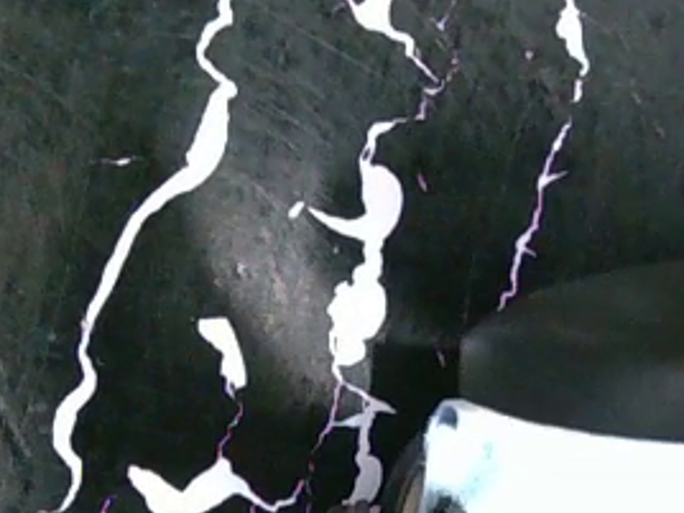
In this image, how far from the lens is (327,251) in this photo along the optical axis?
0.142m

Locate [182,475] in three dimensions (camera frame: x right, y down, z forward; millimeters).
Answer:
(-22, 31, 139)

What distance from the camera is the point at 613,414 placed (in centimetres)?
11.6

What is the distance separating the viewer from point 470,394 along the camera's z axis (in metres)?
0.137

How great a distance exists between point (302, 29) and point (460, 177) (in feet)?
0.100

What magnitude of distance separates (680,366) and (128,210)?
0.072 m

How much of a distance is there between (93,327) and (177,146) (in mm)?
26

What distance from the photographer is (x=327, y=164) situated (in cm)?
14.0

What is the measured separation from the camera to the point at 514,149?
149mm

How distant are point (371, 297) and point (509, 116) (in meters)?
0.033

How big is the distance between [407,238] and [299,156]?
2.0cm

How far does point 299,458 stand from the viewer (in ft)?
0.474

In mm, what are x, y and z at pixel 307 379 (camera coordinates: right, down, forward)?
(-5, 18, 143)

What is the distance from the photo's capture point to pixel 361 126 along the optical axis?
14.1 cm

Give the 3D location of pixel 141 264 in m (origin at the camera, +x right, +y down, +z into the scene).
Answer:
(-0.026, 0.001, 0.134)

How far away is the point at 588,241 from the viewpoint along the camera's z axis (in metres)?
0.155

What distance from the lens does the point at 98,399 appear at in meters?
0.134

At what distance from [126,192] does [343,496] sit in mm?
54
